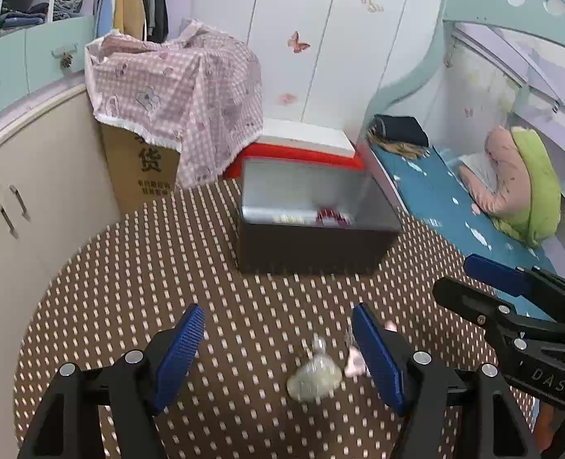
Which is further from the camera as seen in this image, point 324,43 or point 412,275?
point 324,43

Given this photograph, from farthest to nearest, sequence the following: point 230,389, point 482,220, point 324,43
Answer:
point 324,43 → point 482,220 → point 230,389

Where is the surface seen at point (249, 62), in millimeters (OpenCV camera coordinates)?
(-152, -788, 998)

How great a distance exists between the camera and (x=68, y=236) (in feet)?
2.21

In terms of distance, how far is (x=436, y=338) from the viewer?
20.6cm

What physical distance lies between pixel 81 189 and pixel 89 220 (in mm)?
146

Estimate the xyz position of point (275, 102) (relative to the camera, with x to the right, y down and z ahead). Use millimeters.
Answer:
(-38, -774, 1403)

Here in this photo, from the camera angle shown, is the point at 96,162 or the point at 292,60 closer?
the point at 96,162

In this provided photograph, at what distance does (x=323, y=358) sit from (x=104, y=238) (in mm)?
252

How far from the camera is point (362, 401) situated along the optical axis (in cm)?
15.8

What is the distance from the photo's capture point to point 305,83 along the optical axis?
1.32m

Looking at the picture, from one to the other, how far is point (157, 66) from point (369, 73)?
3.915 feet

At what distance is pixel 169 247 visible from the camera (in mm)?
239

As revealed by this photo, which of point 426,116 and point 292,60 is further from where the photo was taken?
point 426,116

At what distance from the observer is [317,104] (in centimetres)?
141.1

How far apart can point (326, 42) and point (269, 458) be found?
1608 mm

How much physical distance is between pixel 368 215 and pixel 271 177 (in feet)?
0.38

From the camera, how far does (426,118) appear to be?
1390 mm

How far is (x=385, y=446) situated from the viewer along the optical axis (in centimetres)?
12.8

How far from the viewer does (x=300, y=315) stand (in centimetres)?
21.0

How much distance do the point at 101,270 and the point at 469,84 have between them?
2014mm

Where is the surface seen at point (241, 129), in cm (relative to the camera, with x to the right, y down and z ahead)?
(-19.7, -48.6, 115.4)

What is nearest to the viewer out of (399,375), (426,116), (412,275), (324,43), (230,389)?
(399,375)
